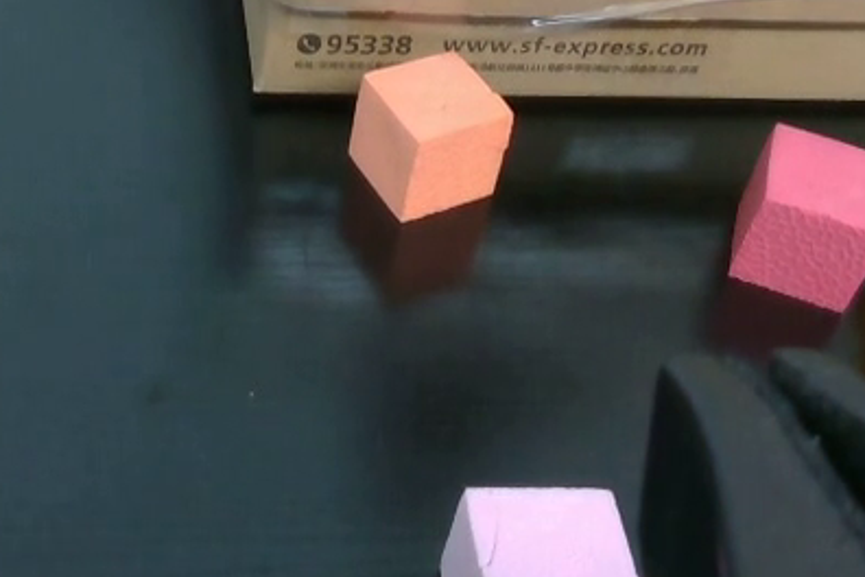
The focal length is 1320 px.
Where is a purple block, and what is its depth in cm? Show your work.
Position in the image: (542, 560)
Endpoints: (442, 555), (630, 555)
Apparent size = 630 - 442 = 188 px
Actual size ≈ 4.4 cm
Depth = focal length × actual size / apparent size = 1320 × 4.4 / 188 = 30.9 cm
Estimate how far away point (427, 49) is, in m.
0.458
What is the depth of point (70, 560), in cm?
32.7
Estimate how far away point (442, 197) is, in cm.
43.0
